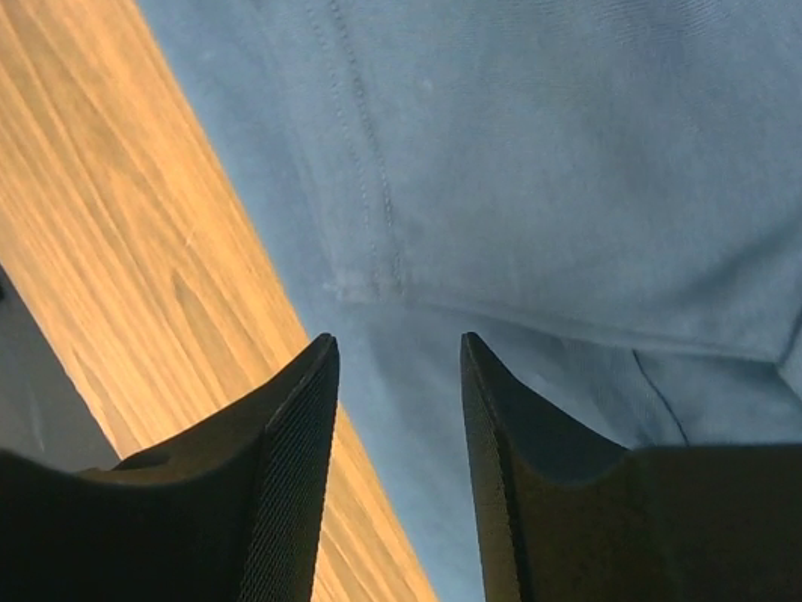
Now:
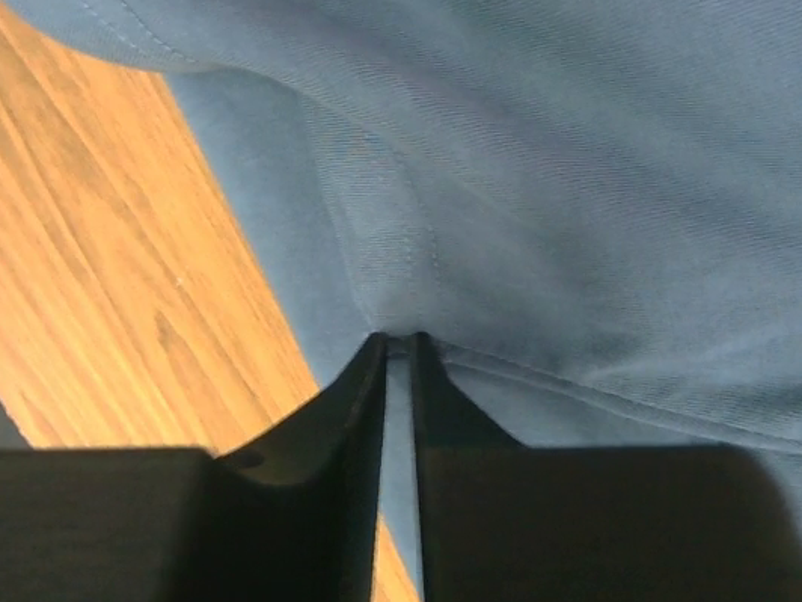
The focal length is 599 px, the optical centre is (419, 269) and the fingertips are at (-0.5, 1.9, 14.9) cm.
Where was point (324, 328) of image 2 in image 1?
[302, 273]
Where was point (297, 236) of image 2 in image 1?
[275, 190]
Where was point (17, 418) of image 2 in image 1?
[73, 376]
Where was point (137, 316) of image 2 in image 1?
[158, 275]
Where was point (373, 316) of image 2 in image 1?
[337, 264]
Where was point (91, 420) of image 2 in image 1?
[129, 374]
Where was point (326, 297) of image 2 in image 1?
[301, 245]
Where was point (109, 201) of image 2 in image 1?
[131, 175]
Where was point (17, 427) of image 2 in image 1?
[74, 385]
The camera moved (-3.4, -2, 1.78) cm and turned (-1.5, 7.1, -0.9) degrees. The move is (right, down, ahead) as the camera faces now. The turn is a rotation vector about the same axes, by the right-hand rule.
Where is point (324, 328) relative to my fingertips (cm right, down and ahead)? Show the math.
In image 1: (302, 273)
Lens distortion: small
Corrected for the turn = (302, 273) rotated by (1.5, -7.1, 0.9) degrees = (223, 255)
Shift in x = 223 − 324 = -101 px
Pixels from centre = 223 − 419 = -196 px
Depth = (focal length × move right − pixels from centre × move ahead) / shift = (599 × (-3.4) − (-196) × 1.78) / (-101) = (-2036.6 − (-348.88)) / (-101) = -1687.72 / (-101) = 16.7 cm
Right of the camera = (x − centre x) × depth / focal length = (324 − 419) × 16.7 / 599 = -2.6 cm
Down from the camera = (y − centre y) × depth / focal length = (328 − 269) × 16.7 / 599 = 1.6 cm
From the fingertips = (right, down, depth) − fingertips = (-2.6, 1.6, 16.7) − (-0.5, 1.9, 14.9) = (-2.1, -0.3, 1.8) cm
Between the fingers? maybe
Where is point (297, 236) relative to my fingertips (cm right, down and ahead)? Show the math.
In image 1: (275, 190)
Lens distortion: small
Corrected for the turn = (275, 190) rotated by (1.5, -7.1, 0.9) degrees = (194, 168)
Shift in x = 194 − 297 = -103 px
Pixels from centre = 194 − 419 = -225 px
Depth = (focal length × move right − pixels from centre × move ahead) / shift = (599 × (-3.4) − (-225) × 1.78) / (-103) = (-2036.6 − (-400.5)) / (-103) = -1636.1 / (-103) = 15.9 cm
Right of the camera = (x − centre x) × depth / focal length = (297 − 419) × 15.9 / 599 = -3.2 cm
Down from the camera = (y − centre y) × depth / focal length = (236 − 269) × 15.9 / 599 = -0.9 cm
From the fingertips = (right, down, depth) − fingertips = (-3.2, -0.9, 15.9) − (-0.5, 1.9, 14.9) = (-2.7, -2.8, 1.0) cm
Between the fingers? no
